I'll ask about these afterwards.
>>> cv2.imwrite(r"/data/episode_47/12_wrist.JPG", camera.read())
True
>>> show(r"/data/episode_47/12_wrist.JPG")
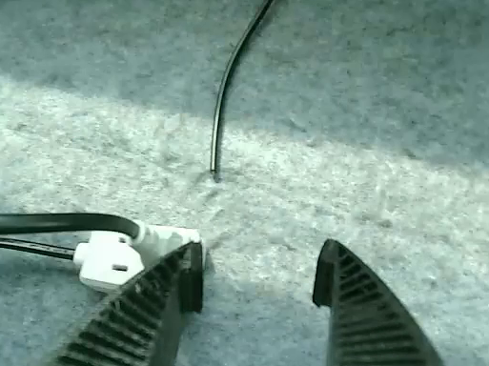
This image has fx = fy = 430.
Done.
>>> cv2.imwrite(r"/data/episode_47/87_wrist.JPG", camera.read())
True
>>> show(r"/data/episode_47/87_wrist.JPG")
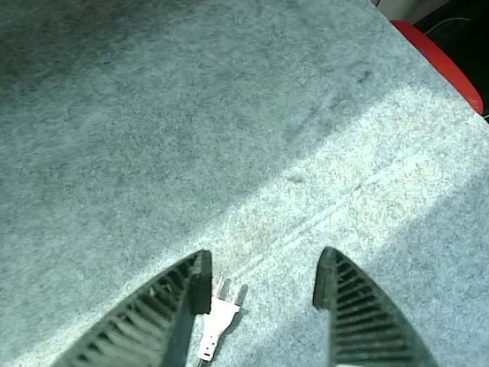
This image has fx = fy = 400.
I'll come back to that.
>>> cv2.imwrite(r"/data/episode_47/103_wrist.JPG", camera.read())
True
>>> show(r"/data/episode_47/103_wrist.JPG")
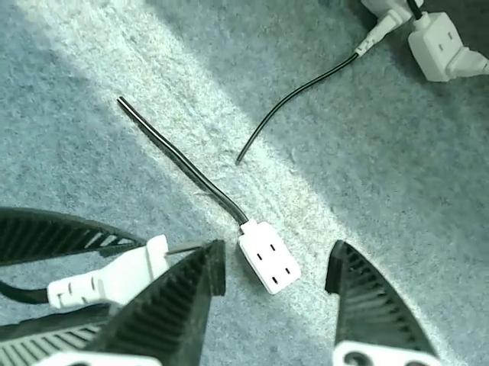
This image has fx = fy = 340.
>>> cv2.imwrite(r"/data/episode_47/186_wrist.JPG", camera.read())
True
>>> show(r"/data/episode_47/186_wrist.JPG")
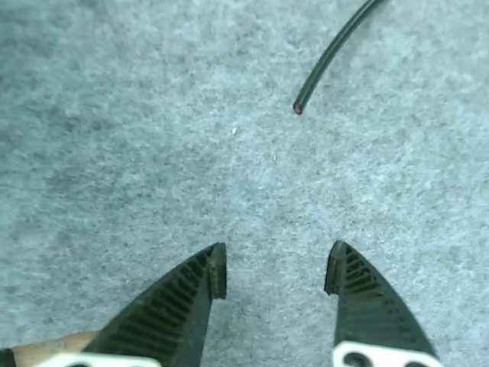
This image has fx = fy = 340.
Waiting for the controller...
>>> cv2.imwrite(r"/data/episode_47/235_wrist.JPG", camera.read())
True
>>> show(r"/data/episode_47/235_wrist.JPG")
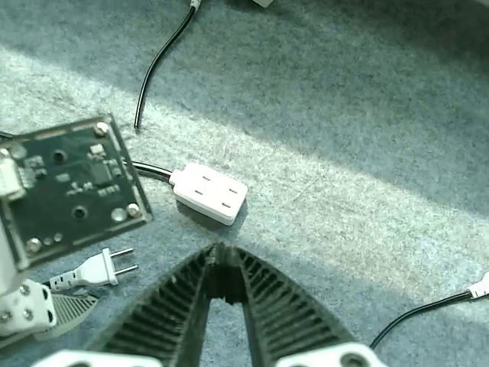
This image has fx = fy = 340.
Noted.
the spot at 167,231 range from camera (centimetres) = 24.4
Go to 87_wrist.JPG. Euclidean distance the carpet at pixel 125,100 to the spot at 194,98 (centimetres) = 5.4
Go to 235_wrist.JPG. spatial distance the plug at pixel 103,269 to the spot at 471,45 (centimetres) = 41.3
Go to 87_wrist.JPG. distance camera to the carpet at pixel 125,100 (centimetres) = 30.8
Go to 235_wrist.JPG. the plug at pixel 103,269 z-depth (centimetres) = 22.6
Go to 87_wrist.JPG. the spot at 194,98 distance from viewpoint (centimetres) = 31.4
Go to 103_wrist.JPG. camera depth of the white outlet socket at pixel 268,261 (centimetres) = 25.3
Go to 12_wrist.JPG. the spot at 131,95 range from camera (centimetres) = 22.8
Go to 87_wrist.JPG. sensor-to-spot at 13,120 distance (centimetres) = 29.5
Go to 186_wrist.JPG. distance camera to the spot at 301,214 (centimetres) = 14.3
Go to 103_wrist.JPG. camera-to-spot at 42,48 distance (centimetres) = 23.4
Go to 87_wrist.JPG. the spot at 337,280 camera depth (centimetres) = 11.2
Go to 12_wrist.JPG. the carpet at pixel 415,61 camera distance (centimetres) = 22.1
